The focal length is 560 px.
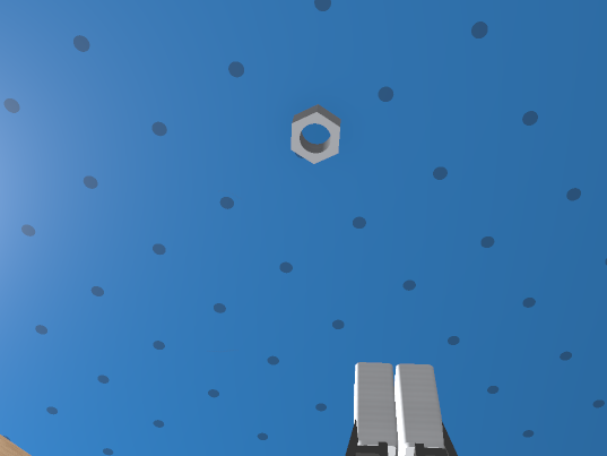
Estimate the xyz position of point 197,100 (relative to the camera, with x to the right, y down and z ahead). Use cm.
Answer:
(-3.6, -4.3, 19.2)

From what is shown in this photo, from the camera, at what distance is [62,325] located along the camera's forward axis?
0.247m

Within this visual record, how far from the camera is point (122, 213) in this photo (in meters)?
0.216

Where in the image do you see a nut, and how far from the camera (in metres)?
[310, 147], 0.192 metres

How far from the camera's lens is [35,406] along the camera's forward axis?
27.3 cm

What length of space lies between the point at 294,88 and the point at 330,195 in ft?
0.136

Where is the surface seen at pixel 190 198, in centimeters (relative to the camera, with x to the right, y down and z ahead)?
(-4.2, -1.1, 21.1)

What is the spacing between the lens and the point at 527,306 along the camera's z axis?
8.83 inches

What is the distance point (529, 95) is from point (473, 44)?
0.026 meters

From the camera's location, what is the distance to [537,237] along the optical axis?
0.683 feet

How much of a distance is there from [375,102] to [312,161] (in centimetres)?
2.9

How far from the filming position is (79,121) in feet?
0.653

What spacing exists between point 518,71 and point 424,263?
3.12 inches

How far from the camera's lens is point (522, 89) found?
181 mm

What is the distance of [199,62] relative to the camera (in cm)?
18.5
